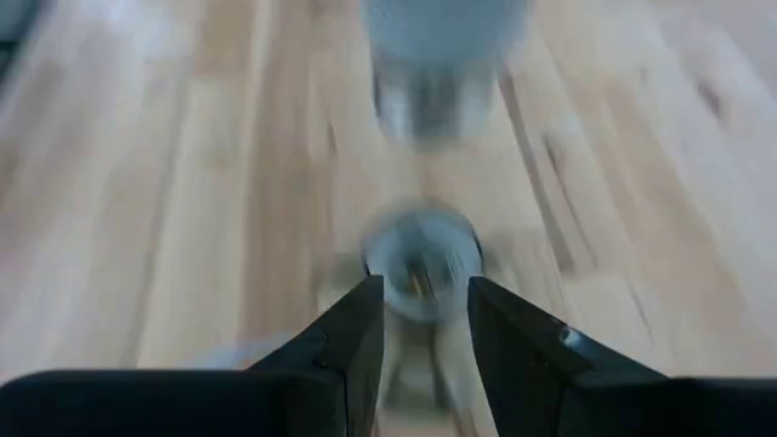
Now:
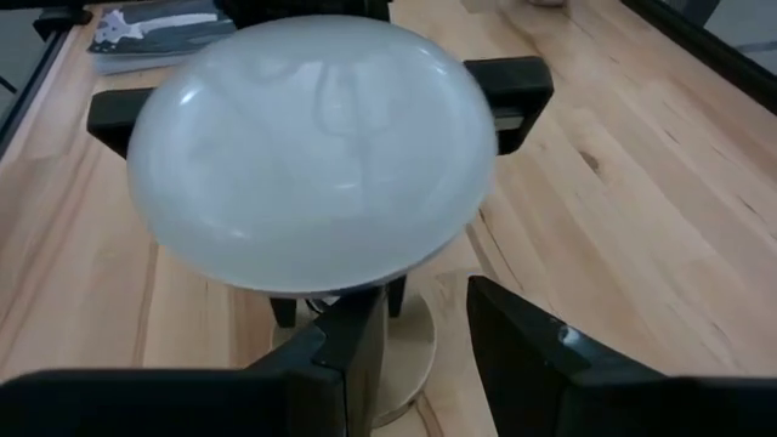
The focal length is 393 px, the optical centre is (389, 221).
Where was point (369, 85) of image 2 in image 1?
moved
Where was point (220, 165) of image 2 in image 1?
moved
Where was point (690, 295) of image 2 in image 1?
out of view
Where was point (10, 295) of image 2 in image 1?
[22, 213]
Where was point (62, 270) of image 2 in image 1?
[73, 190]
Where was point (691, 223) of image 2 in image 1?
out of view
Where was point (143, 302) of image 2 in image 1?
[153, 234]
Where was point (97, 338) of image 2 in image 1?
[104, 268]
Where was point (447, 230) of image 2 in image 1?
moved
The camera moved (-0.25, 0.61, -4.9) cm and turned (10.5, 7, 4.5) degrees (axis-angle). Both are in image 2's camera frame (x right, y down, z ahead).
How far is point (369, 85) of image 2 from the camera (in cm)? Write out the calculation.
Same point in image 1: it moved, so can't triangulate
Depth by eye ≈ 9.8 cm
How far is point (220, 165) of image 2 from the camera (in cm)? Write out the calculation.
Same point in image 1: it moved, so can't triangulate
Depth by eye ≈ 9.0 cm
